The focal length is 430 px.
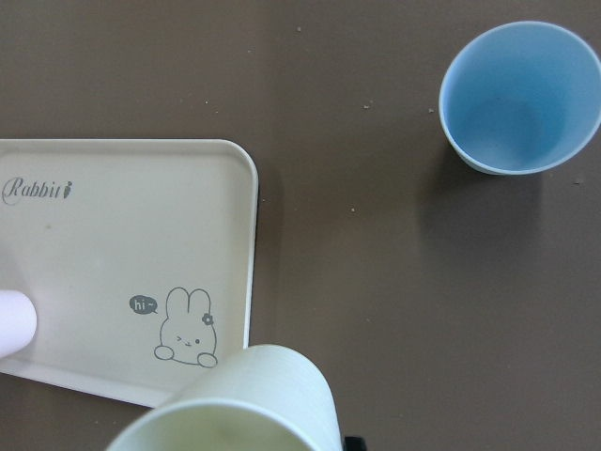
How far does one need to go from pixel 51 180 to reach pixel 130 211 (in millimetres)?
92

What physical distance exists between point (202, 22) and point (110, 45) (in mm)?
93

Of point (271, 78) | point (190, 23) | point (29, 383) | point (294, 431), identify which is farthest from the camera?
point (29, 383)

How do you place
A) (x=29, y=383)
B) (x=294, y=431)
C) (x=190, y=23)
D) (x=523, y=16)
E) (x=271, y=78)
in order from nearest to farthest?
(x=294, y=431) < (x=523, y=16) < (x=271, y=78) < (x=190, y=23) < (x=29, y=383)

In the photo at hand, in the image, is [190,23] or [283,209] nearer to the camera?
[283,209]

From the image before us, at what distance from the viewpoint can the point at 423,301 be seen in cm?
30.7

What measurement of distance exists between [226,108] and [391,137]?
13.6 centimetres

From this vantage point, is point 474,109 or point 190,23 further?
point 190,23

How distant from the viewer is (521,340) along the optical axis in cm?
28.8

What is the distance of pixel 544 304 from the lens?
28.5cm

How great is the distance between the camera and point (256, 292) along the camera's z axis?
13.46 inches

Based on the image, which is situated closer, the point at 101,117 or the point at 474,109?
the point at 474,109

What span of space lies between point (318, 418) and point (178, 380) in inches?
10.22

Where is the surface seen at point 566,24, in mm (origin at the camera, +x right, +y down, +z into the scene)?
(175, -132, 286)

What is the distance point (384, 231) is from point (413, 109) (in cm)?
9.0

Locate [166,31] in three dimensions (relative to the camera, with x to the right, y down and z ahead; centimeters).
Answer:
(-11.6, -16.6, 37.3)

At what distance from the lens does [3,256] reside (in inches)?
16.38

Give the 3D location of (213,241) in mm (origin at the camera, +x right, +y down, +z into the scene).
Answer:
(-72, 14, 353)

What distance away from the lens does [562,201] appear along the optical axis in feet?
0.93

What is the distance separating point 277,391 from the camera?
5.28 inches

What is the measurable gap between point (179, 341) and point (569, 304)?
28.9 centimetres

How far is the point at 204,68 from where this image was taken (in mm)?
362

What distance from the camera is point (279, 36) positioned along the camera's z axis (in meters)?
0.34
